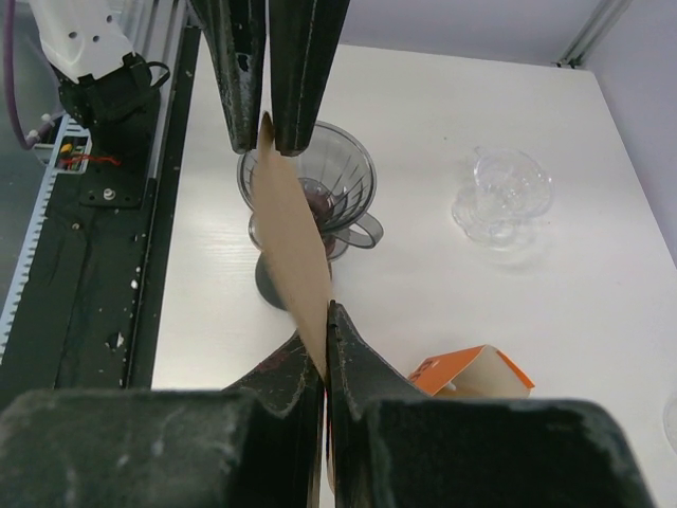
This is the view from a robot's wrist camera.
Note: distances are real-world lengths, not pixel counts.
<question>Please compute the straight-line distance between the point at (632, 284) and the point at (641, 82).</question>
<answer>Around 13.9 inches.</answer>
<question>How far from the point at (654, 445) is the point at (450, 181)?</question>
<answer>I get 16.1 inches.</answer>
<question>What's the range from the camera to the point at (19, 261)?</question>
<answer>Roughly 17.9 inches.</answer>
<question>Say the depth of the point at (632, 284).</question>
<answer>The depth is 22.6 inches.</answer>
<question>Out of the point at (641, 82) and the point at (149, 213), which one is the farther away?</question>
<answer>The point at (641, 82), it's more distant.</answer>
